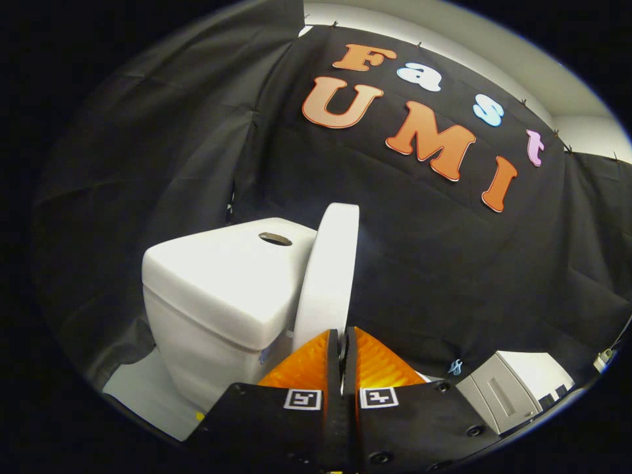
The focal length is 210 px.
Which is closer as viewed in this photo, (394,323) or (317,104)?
(317,104)

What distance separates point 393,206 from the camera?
39.39 inches

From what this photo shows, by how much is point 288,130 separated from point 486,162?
3.716 ft

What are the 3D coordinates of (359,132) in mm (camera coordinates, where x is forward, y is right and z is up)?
(954, 205, 620)

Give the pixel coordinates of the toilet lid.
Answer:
[328, 271]

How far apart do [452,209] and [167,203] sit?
1.393 metres

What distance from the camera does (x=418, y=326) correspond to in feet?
3.622

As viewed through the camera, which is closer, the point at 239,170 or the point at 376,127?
the point at 376,127

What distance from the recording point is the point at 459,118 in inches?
30.83

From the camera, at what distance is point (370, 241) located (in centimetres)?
107.3

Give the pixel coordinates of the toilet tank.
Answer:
(224, 289)

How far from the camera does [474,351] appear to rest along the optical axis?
1.008m

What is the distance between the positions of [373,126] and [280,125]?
529 millimetres

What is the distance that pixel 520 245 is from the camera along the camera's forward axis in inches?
32.59

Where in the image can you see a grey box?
[507,389]

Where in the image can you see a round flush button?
(275, 238)

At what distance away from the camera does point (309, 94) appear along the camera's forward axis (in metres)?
0.958

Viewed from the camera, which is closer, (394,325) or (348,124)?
(348,124)

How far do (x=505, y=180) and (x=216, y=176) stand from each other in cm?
159.5

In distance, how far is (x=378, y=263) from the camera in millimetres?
1088

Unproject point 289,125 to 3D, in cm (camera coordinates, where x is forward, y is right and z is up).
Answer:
(103.9, -16.7, 72.1)
